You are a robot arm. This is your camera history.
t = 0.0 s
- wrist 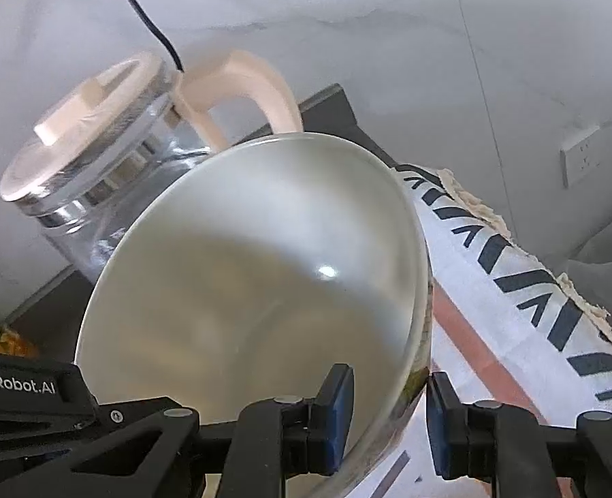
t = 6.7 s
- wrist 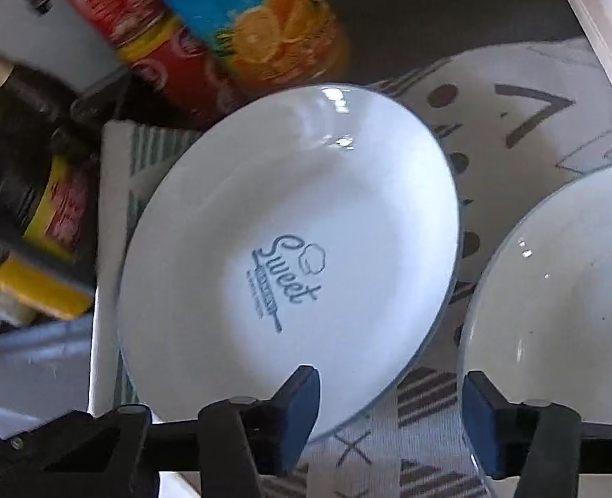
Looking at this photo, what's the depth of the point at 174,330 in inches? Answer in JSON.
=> {"value_in": 11.1}
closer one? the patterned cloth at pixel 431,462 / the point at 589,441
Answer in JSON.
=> {"value": "point at 589,441"}
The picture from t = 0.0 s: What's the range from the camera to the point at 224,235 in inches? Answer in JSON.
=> {"value_in": 8.0}
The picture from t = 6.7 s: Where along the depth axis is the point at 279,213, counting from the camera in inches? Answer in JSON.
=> {"value_in": 11.4}
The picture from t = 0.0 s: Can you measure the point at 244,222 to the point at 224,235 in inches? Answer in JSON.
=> {"value_in": 0.4}
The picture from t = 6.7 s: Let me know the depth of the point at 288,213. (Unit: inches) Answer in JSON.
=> {"value_in": 11.3}
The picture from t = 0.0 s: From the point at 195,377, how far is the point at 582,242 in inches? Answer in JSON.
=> {"value_in": 32.0}
